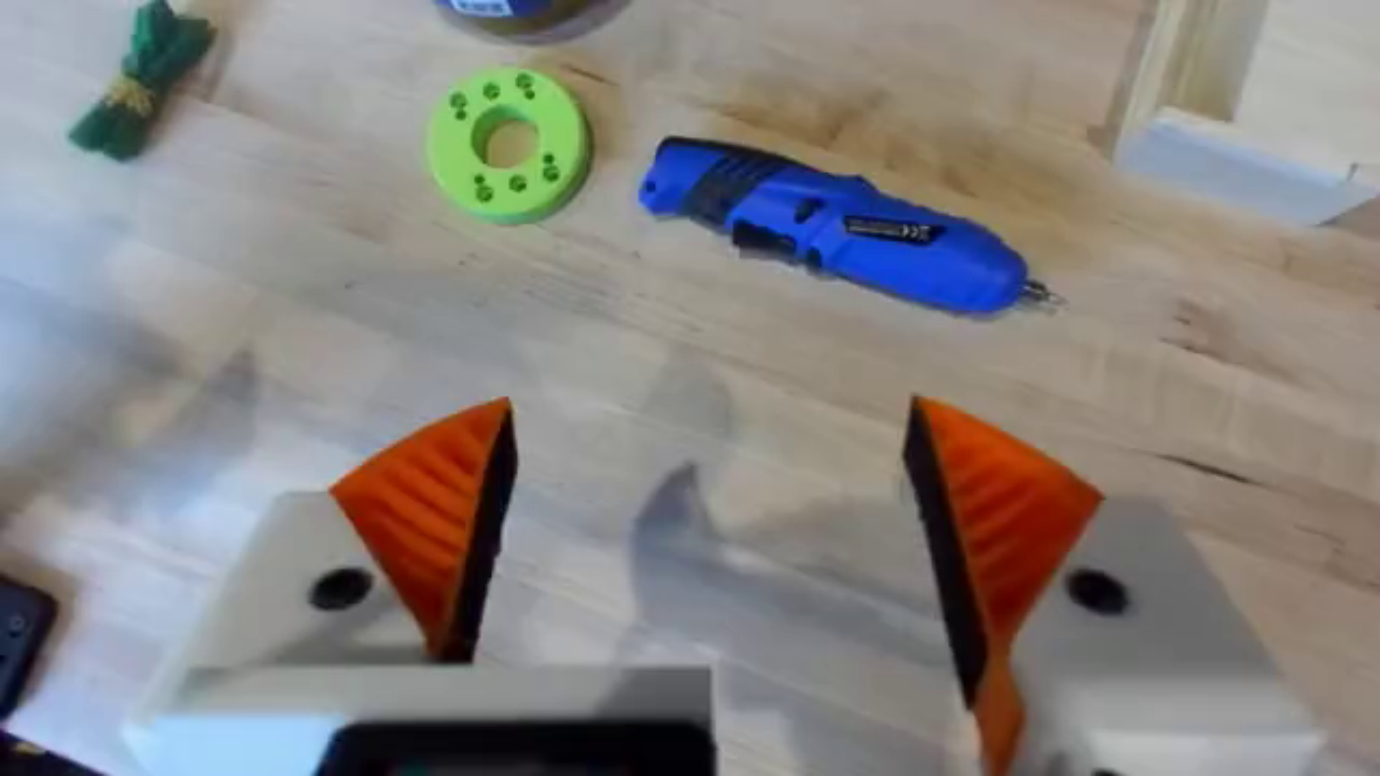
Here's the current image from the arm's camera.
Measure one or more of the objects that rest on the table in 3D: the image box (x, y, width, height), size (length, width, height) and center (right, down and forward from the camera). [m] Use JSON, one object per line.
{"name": "blue electric screwdriver", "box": [640, 138, 423, 177], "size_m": [0.214, 0.049, 0.045], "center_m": [0.082, -0.081, 0.417]}
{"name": "green plastic ring", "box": [427, 67, 164, 157], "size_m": [0.091, 0.086, 0.021], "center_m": [-0.100, -0.134, 0.446]}

